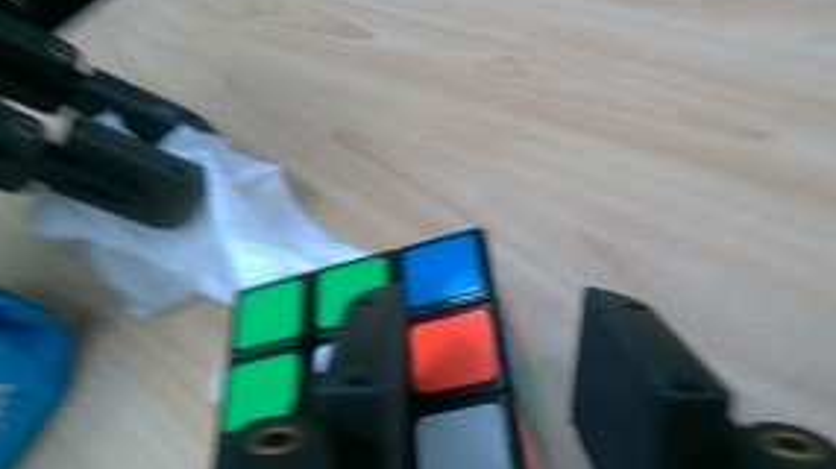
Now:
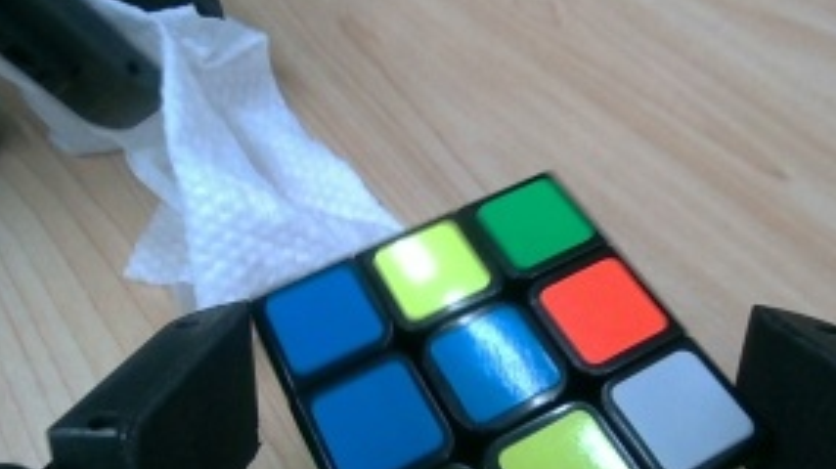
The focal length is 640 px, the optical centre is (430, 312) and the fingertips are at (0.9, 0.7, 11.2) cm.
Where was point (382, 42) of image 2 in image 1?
[376, 141]
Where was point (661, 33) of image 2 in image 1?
[616, 48]
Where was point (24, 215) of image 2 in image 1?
[125, 380]
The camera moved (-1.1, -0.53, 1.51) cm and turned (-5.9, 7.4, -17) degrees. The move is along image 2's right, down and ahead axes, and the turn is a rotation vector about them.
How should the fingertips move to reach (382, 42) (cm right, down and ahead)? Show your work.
Same point in image 1: (376, 141)
Lens distortion: small
Corrected for the turn = (376, 141) rotated by (5.9, -7.4, 17) degrees = (355, 45)
Disparity in x = 355 - 382 = -27 px
Pixels from centre = 355 - 430 = -75 px
Depth = (focal length * move right - pixels from centre * move ahead) / disparity = (640 * (-1.1) - (-75) * 1.51) / (-27) = (-704 - (-113.25)) / (-27) = -590.75 / (-27) = 21.9 cm
Right of the camera = (x - centre x) * depth / focal length = (382 - 430) * 21.9 / 640 = -1.6 cm
Down from the camera = (y - centre y) * depth / focal length = (42 - 312) * 21.9 / 640 = -9.2 cm
From the fingertips = (right, down, depth) - fingertips = (-1.6, -9.2, 21.9) - (0.9, 0.7, 11.2) = (-2.5, -9.9, 10.7) cm
Is that point where the fingertips would close? no
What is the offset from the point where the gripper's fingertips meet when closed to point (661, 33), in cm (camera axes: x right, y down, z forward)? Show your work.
Same point in image 1: (616, 48)
Lens distortion: small
Corrected for the turn = (616, 48) rotated by (5.9, -7.4, 17) degrees = (615, 35)
Disparity in x = 615 - 661 = -46 px
Pixels from centre = 615 - 430 = 185 px
Depth = (focal length * move right - pixels from centre * move ahead) / disparity = (640 * (-1.1) - 185 * 1.51) / (-46) = (-704 - 279.35) / (-46) = -983.35 / (-46) = 21.4 cm
Right of the camera = (x - centre x) * depth / focal length = (661 - 430) * 21.4 / 640 = 7.7 cm
Down from the camera = (y - centre y) * depth / focal length = (33 - 312) * 21.4 / 640 = -9.3 cm
From the fingertips = (right, down, depth) - fingertips = (7.7, -9.3, 21.4) - (0.9, 0.7, 11.2) = (6.8, -10.0, 10.2) cm
Is that point where the fingertips would close? no
